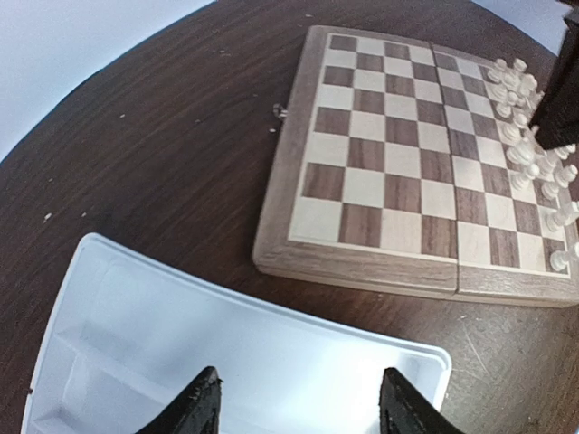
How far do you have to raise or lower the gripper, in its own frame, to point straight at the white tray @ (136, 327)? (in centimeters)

Down: 6.8 cm.

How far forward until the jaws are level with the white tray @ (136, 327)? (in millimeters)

88 mm.

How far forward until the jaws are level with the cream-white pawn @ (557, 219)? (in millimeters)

117 mm.

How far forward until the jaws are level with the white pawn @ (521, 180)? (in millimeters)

156 mm.

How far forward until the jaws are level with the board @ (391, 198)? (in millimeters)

142 mm.

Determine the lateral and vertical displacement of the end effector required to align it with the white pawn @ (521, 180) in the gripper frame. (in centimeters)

Right: 19.7 cm; up: 3.3 cm.

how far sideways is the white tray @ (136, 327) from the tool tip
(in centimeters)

Left: 12.6 cm.

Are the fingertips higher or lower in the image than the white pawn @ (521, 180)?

Lower.

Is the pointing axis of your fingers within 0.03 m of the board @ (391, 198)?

Nope.

